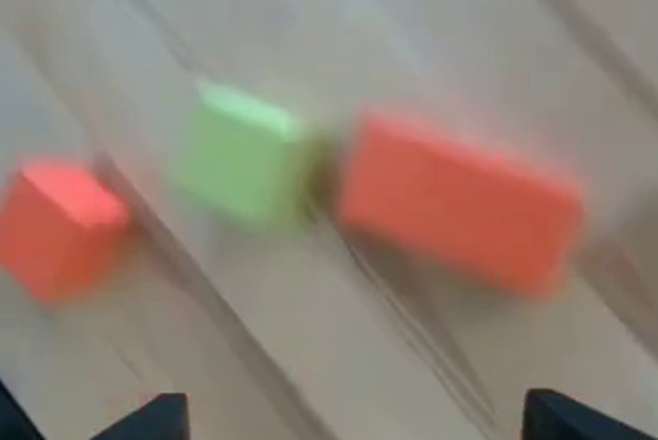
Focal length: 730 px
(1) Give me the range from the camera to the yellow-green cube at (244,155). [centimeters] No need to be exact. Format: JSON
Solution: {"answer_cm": 19}
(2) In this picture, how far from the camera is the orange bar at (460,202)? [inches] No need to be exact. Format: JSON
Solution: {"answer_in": 7}
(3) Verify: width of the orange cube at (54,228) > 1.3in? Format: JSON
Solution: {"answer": true}
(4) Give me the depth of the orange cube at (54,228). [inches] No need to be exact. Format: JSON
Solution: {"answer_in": 9}
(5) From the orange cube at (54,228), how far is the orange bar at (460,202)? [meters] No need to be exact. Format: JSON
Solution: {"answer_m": 0.12}
